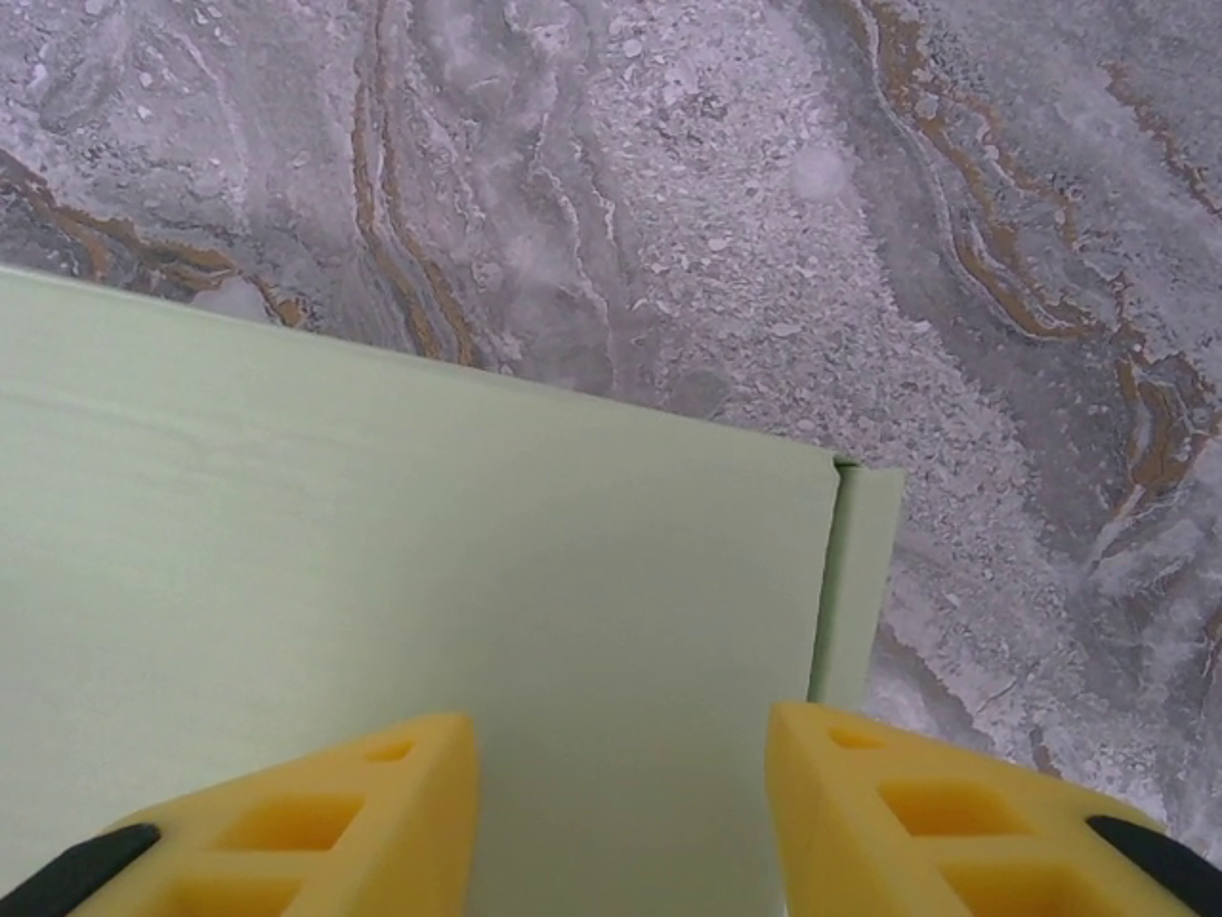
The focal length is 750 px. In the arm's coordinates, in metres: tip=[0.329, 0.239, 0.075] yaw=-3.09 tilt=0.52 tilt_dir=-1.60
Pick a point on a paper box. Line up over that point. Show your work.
Paper box: at (384, 537)
Where the gripper would land: (617, 715)
Error right in the image ≈ -0.034 m
Error up in the image ≈ 0.026 m
Image right, in the arm's axes = (cos(yaw), sin(yaw)) = (cos(-3.09), sin(-3.09)) = (-0.999, -0.052)
Image up, in the arm's axes = (-sin(yaw), cos(yaw)) = (0.052, -0.999)
Move = error right · image right + error up · image up = -0.034 · (-0.999, -0.052) + 0.026 · (0.052, -0.999) = (0.035, -0.024) m
New position = tip + move = (0.329, 0.239) + (0.035, -0.024) = (0.364, 0.215) m
Distance to move = √(0.035² + (-0.024)²) = 0.042 m
Lined up before the move (within 0.02 m)? 0.042 ≥ 0.02, so no
